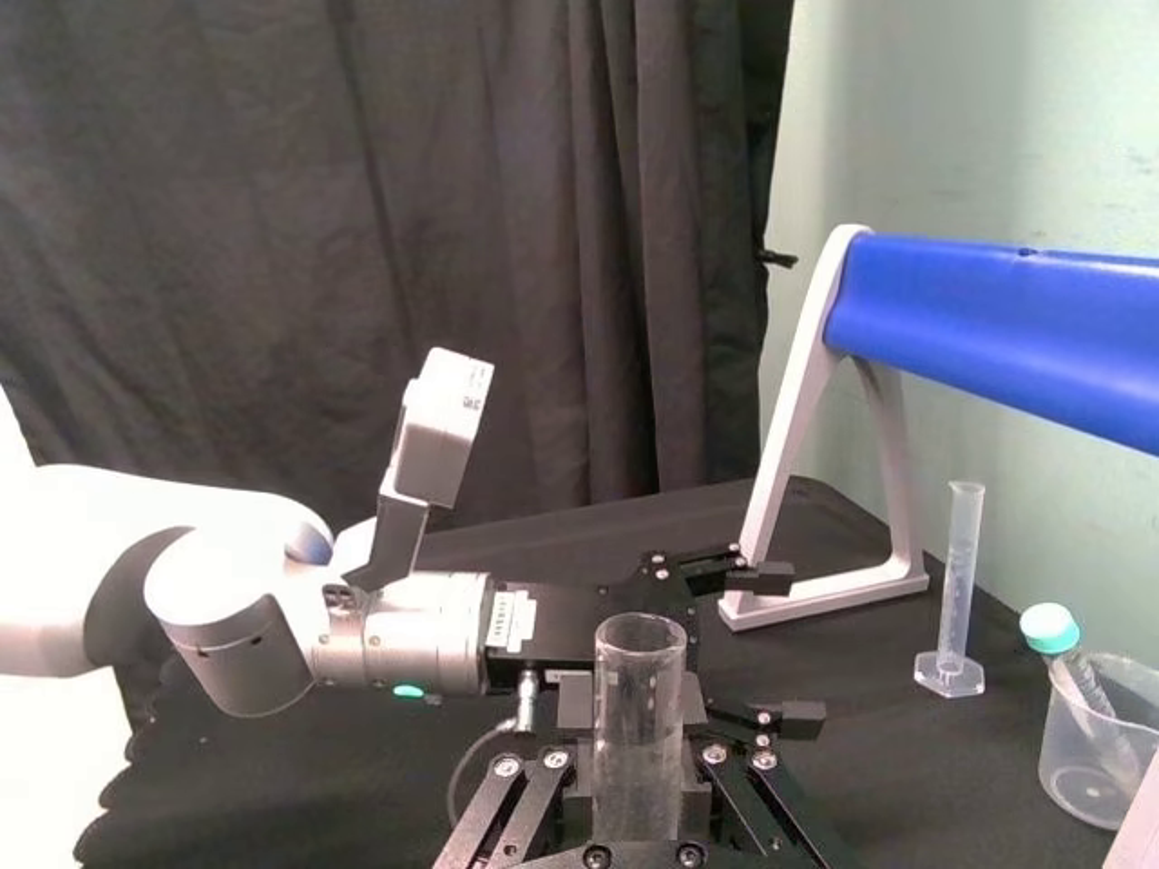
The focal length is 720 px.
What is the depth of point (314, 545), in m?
0.351
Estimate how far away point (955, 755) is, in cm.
39.2
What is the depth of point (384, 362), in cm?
111.1
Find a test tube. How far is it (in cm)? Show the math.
Position in the image: (638, 777)
Endpoints: (597, 727), (682, 729)
Apparent size = sqrt((682 - 597)**2 + (729 - 727)**2) = 85 px
Actual size ~ 1.7 cm
Distance = focal length * actual size / apparent size = 720 * 1.7 / 85 = 14.4 cm
